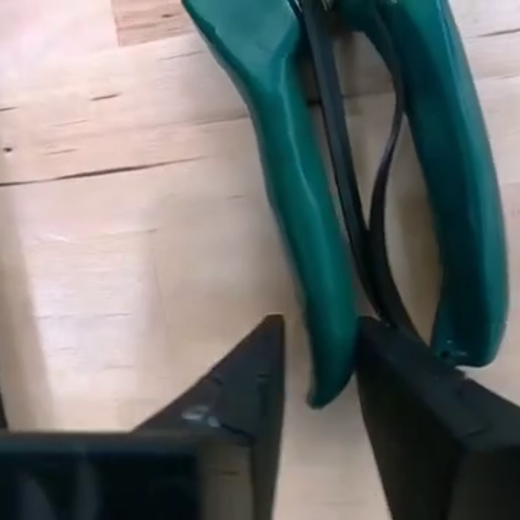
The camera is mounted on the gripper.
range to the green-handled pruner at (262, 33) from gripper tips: 2.7 inches.
